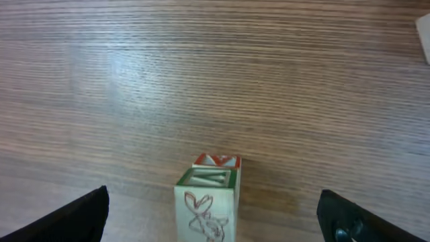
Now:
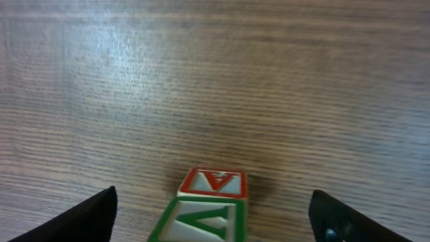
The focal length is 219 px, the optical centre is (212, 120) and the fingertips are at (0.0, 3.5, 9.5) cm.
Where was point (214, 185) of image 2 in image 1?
[217, 162]
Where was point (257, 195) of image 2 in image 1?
[250, 174]
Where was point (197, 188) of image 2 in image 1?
[206, 163]
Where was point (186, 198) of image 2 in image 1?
[198, 168]
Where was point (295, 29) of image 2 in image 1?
[273, 55]
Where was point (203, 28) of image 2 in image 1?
[211, 54]
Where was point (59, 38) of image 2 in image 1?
[108, 60]
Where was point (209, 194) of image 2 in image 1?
[214, 166]
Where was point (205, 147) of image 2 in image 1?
[211, 138]
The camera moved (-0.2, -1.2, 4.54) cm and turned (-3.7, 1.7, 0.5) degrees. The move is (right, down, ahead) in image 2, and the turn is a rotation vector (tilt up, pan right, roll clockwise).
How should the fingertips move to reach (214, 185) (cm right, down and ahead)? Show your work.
In image 1: (217, 162)
Lens distortion: small
Corrected for the turn = (217, 162) rotated by (3.7, -1.7, -0.5) degrees = (211, 147)
Parallax in y = 147 - 185 = -38 px
Pixels from centre = 147 - 120 = 27 px
Depth = (focal length * move down - pixels from centre * move ahead) / parallax = (219 * (-1.2) - 27 * 4.54) / (-38) = (-262.8 - 122.58) / (-38) = -385.38 / (-38) = 10.1 cm
Right of the camera = (x - centre x) * depth / focal length = (214 - 212) * 10.1 / 219 = 0.1 cm
Down from the camera = (y - centre y) * depth / focal length = (185 - 120) * 10.1 / 219 = 3.0 cm
From the fingertips = (right, down, depth) - fingertips = (0.1, 3.0, 10.1) - (0.0, 3.5, 9.5) = (0.1, -0.5, 0.6) cm
Between the fingers? maybe
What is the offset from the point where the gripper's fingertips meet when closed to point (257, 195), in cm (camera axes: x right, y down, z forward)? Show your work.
In image 1: (250, 174)
Lens distortion: small
Corrected for the turn = (250, 174) rotated by (3.7, -1.7, -0.5) degrees = (243, 159)
Parallax in y = 159 - 195 = -36 px
Pixels from centre = 159 - 120 = 39 px
Depth = (focal length * move down - pixels from centre * move ahead) / parallax = (219 * (-1.2) - 39 * 4.54) / (-36) = (-262.8 - 177.06) / (-36) = -439.86 / (-36) = 12.2 cm
Right of the camera = (x - centre x) * depth / focal length = (257 - 212) * 12.2 / 219 = 2.5 cm
Down from the camera = (y - centre y) * depth / focal length = (195 - 120) * 12.2 / 219 = 4.2 cm
From the fingertips = (right, down, depth) - fingertips = (2.5, 4.2, 12.2) - (0.0, 3.5, 9.5) = (2.5, 0.7, 2.7) cm
Between the fingers? no
